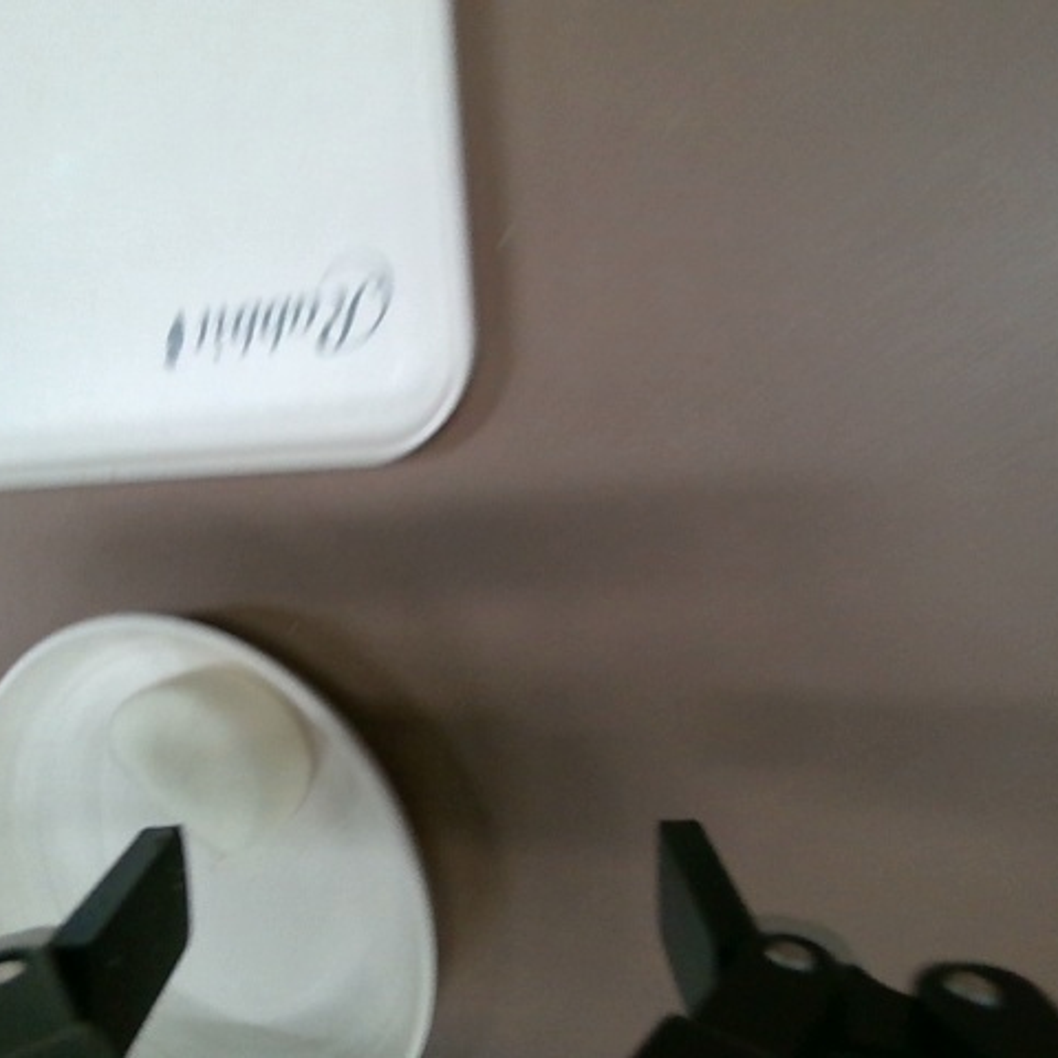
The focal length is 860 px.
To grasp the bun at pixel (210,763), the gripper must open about 64 mm.
